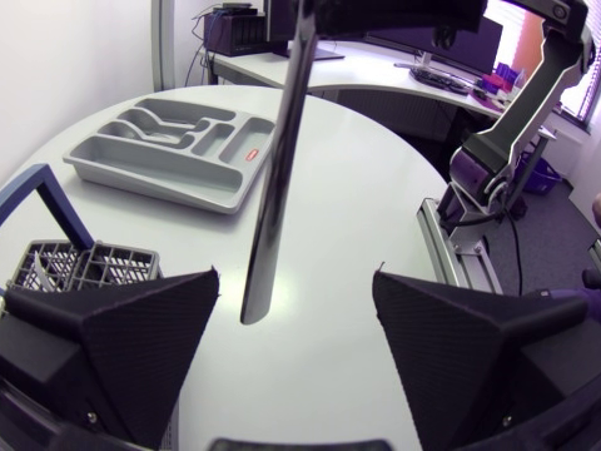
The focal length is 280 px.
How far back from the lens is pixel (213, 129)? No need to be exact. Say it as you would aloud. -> fifty centimetres
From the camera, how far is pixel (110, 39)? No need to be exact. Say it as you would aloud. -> sixty-five centimetres
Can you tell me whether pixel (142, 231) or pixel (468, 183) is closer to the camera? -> pixel (468, 183)
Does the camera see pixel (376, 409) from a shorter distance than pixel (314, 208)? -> yes
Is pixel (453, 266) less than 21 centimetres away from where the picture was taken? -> no
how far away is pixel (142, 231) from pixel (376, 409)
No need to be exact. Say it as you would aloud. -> thirty-seven centimetres
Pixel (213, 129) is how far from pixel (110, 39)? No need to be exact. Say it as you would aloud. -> sixty-seven centimetres
